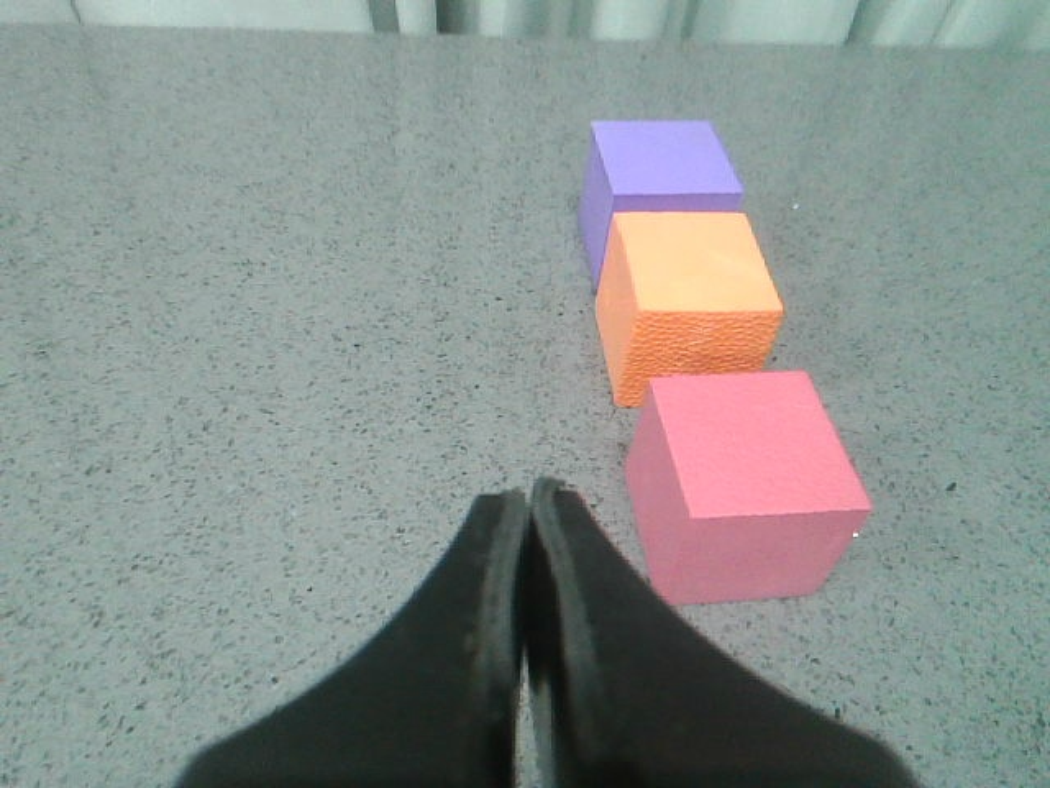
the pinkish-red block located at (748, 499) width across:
84 mm
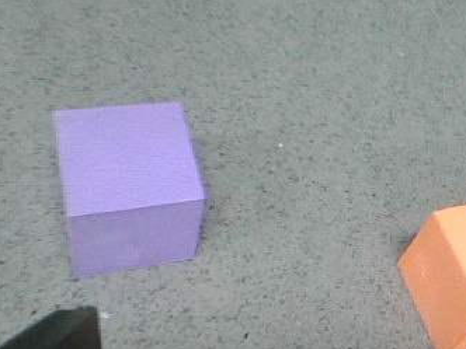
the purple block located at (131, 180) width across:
60 mm
